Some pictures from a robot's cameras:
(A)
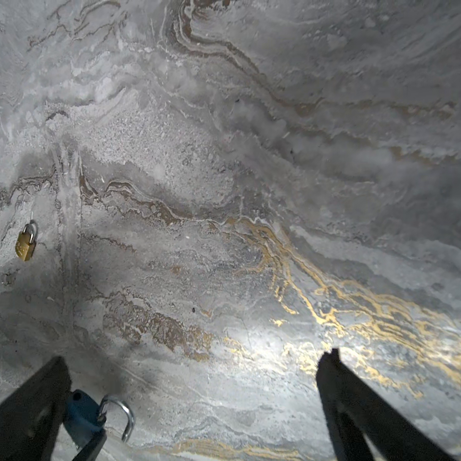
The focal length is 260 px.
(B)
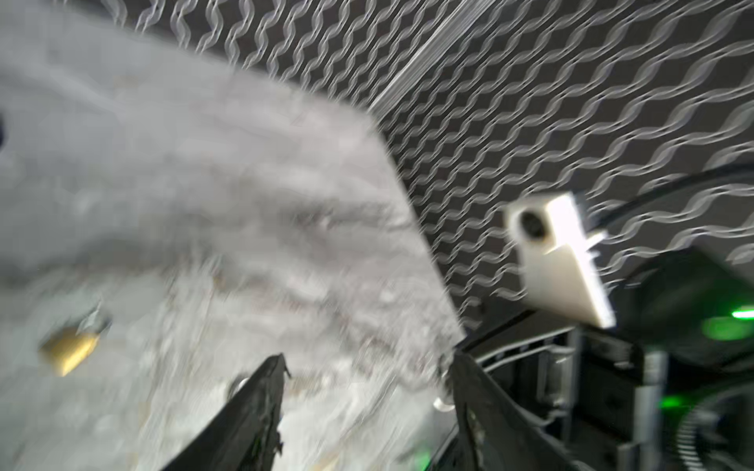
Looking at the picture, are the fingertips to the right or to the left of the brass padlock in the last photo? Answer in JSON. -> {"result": "right"}
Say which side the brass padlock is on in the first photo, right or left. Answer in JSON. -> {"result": "left"}
